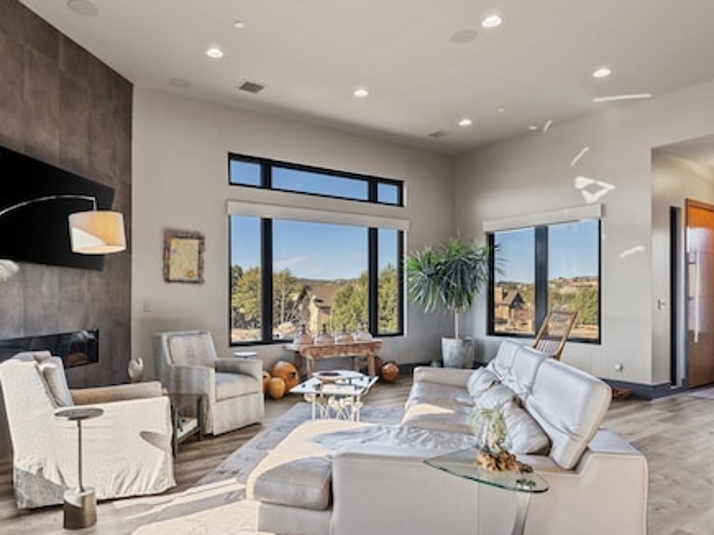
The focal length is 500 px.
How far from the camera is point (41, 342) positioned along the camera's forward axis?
4009 millimetres

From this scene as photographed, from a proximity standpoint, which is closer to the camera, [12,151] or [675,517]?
[675,517]

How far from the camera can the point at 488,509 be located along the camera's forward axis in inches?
88.0

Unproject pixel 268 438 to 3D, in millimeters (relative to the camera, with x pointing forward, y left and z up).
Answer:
(4308, 800, -1534)

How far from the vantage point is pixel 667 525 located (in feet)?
9.51

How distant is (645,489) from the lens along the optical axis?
218 centimetres

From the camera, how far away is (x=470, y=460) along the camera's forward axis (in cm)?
215

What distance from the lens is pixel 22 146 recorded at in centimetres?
393

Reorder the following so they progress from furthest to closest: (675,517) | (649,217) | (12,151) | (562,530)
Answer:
(649,217)
(12,151)
(675,517)
(562,530)

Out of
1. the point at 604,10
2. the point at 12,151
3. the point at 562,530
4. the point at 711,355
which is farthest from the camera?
the point at 711,355

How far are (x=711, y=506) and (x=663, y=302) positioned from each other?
3973mm

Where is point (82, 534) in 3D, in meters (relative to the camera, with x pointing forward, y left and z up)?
(2.50, 1.50, -1.45)

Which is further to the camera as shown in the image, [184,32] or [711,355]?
[711,355]

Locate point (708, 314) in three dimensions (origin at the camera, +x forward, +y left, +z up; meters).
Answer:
(7.61, -4.95, -0.69)

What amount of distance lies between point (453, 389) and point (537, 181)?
4.35m

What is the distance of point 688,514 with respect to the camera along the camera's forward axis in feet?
10.0

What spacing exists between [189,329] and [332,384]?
2150 millimetres

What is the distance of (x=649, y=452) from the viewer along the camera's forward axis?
4.30 m

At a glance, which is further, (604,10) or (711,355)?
(711,355)

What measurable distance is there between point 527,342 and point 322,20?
17.4 feet

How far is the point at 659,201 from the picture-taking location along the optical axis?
665 centimetres

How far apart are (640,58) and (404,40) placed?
2421mm

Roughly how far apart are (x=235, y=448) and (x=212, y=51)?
3709 millimetres
